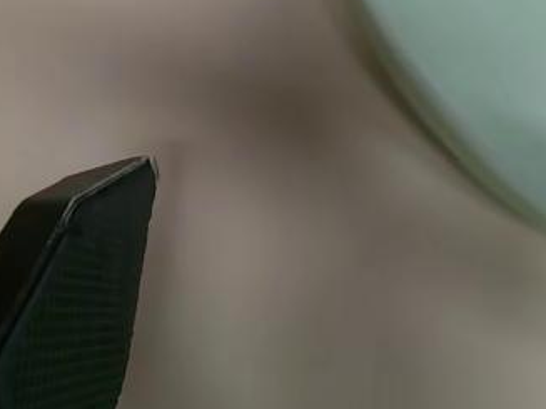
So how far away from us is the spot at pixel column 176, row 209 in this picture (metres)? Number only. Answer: 0.12
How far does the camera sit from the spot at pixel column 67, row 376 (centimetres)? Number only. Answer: 7
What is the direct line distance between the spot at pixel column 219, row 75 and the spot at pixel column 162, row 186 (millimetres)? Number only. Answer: 26
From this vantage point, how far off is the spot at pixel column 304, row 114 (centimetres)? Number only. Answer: 13
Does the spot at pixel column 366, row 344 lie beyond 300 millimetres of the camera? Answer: Nope.
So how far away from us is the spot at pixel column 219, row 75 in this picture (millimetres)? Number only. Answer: 133
